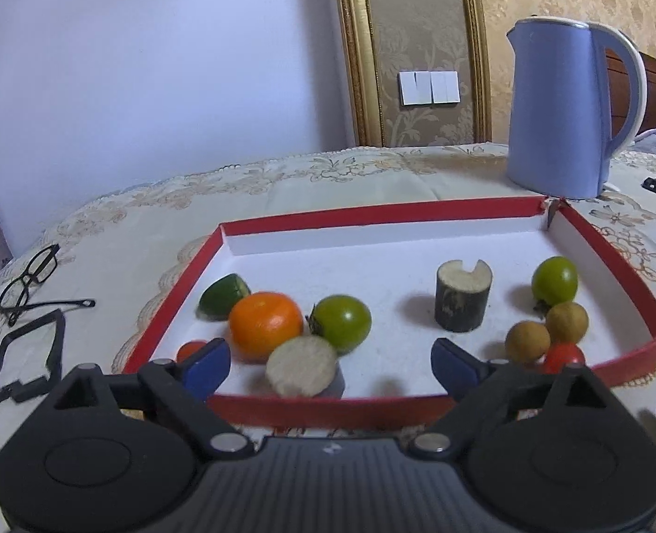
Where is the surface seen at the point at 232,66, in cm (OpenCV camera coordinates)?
(-25.1, -51.8, 77.3)

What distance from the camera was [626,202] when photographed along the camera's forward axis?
33.0 cm

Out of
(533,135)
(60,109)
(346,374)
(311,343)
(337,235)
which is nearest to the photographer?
(311,343)

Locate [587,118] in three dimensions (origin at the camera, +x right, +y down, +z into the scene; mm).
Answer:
(312, -176, 302)

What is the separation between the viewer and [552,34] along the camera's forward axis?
0.27 meters

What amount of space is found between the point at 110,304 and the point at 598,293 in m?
0.41

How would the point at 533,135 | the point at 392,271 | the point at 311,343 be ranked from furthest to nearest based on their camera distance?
the point at 533,135 → the point at 392,271 → the point at 311,343

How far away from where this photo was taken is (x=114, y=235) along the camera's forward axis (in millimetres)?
431

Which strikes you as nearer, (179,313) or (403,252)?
(179,313)

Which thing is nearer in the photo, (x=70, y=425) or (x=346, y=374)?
(x=70, y=425)

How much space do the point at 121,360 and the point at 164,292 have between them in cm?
8.4

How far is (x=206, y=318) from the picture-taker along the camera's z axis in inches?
9.66

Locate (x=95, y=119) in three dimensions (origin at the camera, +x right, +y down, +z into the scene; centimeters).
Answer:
(-65.2, -40.5, 74.6)

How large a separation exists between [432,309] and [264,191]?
324 mm

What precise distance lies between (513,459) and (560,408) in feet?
0.07

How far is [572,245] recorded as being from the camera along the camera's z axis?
243 millimetres

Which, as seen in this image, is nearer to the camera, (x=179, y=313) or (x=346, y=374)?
(x=346, y=374)

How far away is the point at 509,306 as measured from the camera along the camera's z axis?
214mm

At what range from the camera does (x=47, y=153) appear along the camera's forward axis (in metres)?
0.74

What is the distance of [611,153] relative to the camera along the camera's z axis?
0.31 meters

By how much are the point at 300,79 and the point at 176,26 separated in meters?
0.38

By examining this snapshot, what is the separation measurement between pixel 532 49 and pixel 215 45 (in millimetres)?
758

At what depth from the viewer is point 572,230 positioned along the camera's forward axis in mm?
245
